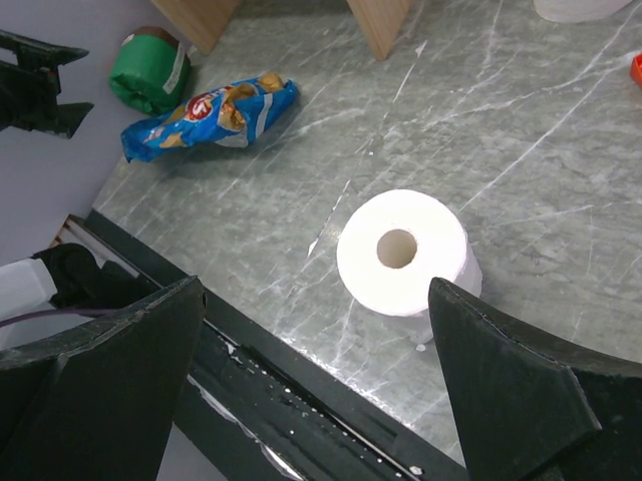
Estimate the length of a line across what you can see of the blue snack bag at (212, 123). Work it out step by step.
True size ≈ 29.4 cm
Edge pixels: (124, 154), (296, 94)
Size in the image = √((296 − 124)² + (154 − 94)²) = 182 px
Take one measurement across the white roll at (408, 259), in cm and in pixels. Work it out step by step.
True size ≈ 10.2 cm
Edge pixels: (361, 303), (455, 218)
Size in the image = √((455 − 361)² + (303 − 218)²) = 127 px
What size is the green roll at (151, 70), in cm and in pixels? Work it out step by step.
True size ≈ 14.6 cm
Edge pixels: (136, 108), (167, 32)
Size in the image = √((167 − 136)² + (108 − 32)²) = 82 px
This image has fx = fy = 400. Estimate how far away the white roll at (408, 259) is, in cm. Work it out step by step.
Depth = focal length × true size ÷ size in the image = 400 × 10.2 ÷ 127 = 32.1 cm
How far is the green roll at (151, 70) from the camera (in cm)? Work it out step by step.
Depth = focal length × true size ÷ size in the image = 400 × 14.6 ÷ 82 = 71.2 cm
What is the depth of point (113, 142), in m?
0.781
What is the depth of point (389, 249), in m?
0.336
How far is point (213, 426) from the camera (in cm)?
45.9
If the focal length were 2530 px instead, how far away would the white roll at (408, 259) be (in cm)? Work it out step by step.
Depth = focal length × true size ÷ size in the image = 2530 × 10.2 ÷ 127 = 203.2 cm
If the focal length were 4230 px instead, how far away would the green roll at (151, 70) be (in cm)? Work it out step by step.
Depth = focal length × true size ÷ size in the image = 4230 × 14.6 ÷ 82 = 753.1 cm
